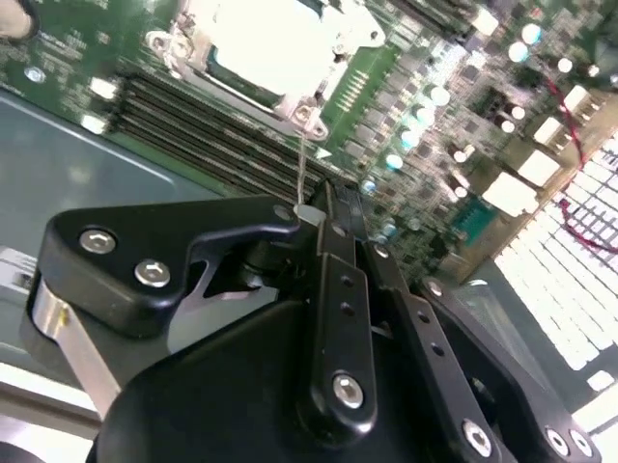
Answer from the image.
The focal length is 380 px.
Give the depth of pixel <270, 344> relative to the camera. Use inches. Digits only.
Answer:
3.0
how far is it pixel <270, 344> to pixel <204, 127>
Use inches. Digits only.
Answer:
6.6
I want to know how far pixel <311, 46> is from pixel <136, 289>. Use inches. Digits only.
Answer:
6.3
